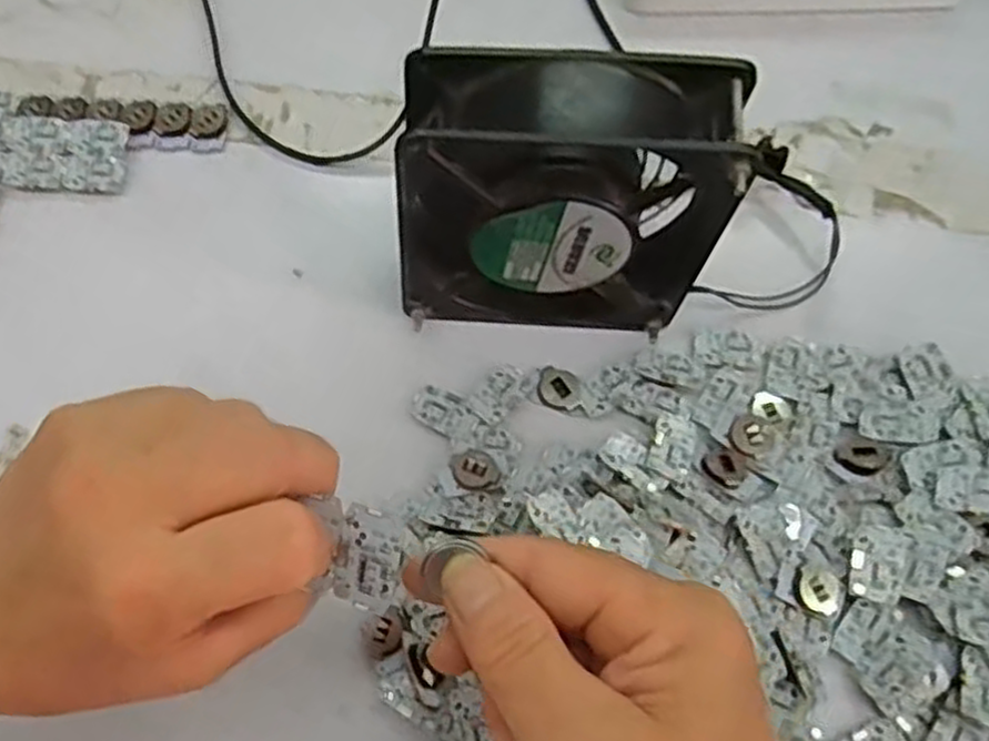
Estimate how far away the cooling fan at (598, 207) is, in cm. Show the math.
Edges: (396, 180), (752, 180)
Physical size ≈ 14.1 cm
Size in pixels = 752 − 396 = 356 px
Focal length ≈ 820 px
Distance = focal length × physical size / size in pixels = 820 × 14.1 / 356 = 32.5 cm
